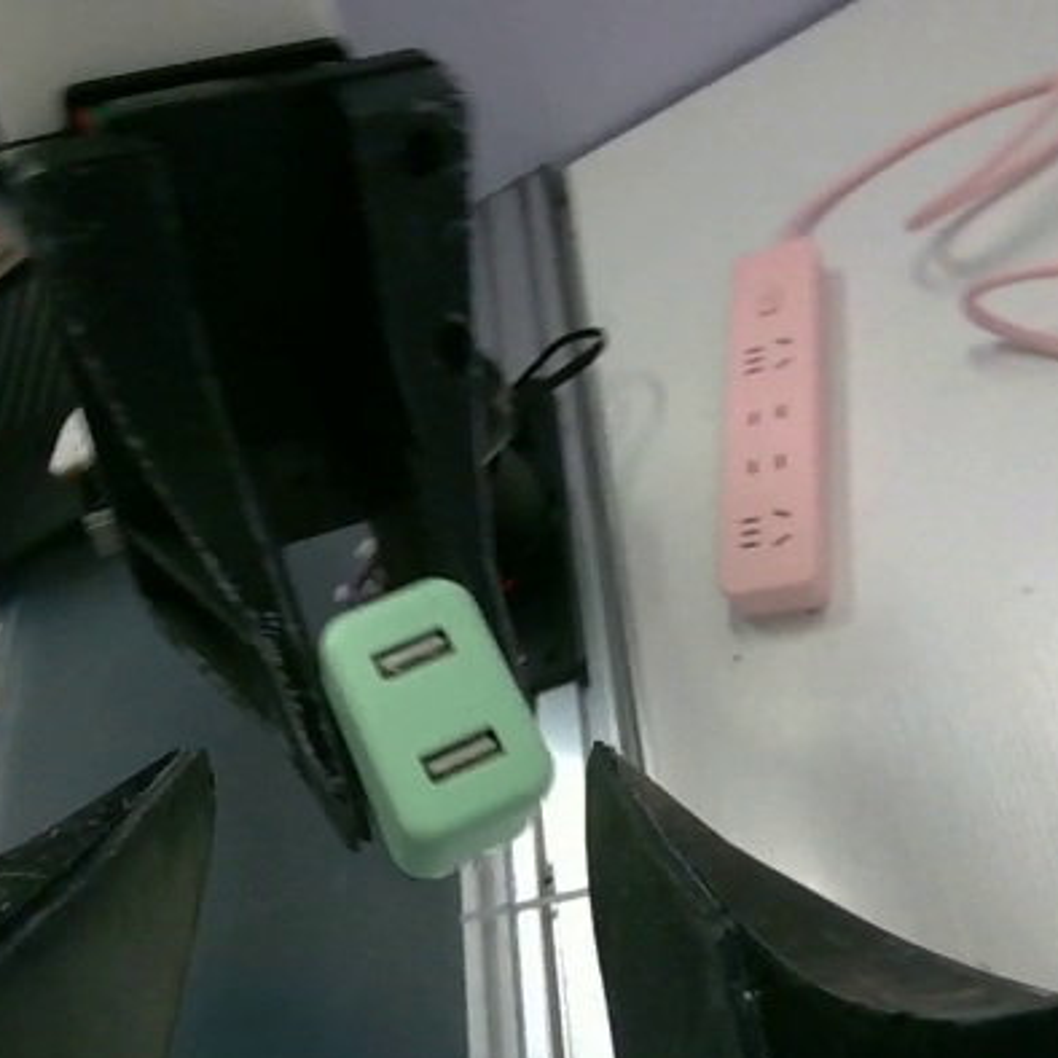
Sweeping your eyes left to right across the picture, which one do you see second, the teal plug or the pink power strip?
the pink power strip
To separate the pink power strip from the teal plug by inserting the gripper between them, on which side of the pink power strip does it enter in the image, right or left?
left
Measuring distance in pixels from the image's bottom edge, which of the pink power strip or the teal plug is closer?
the teal plug
